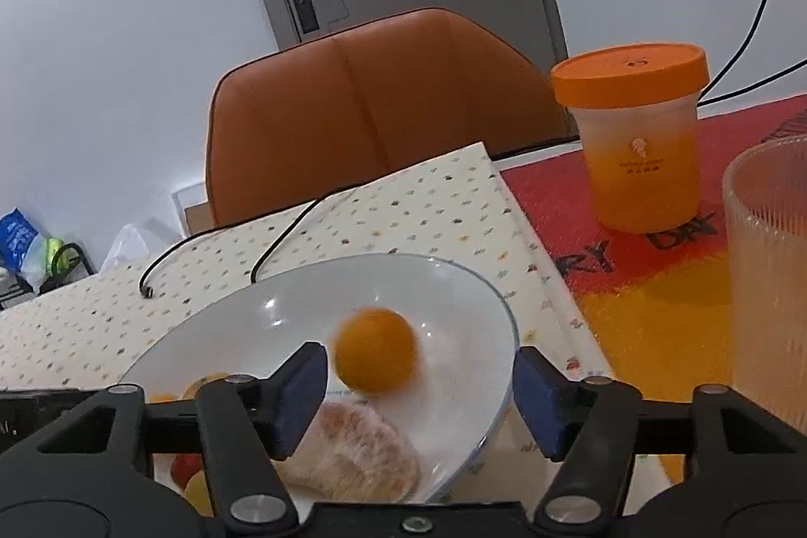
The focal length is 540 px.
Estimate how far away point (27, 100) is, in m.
1.541
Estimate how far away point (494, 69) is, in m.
0.698
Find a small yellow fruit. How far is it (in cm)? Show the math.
Position in the image: (375, 347)
Edges: (375, 308), (375, 394)
Size in the image = 394 - 308 = 86 px
True size ≈ 4.0 cm
Distance from the camera = focal length · true size / size in the image = 540 · 4.0 / 86 = 25.1 cm
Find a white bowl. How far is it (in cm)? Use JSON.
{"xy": [447, 412], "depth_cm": 21.2}
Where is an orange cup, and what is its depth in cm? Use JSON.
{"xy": [631, 101], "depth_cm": 27.8}
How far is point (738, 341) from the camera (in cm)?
16.0
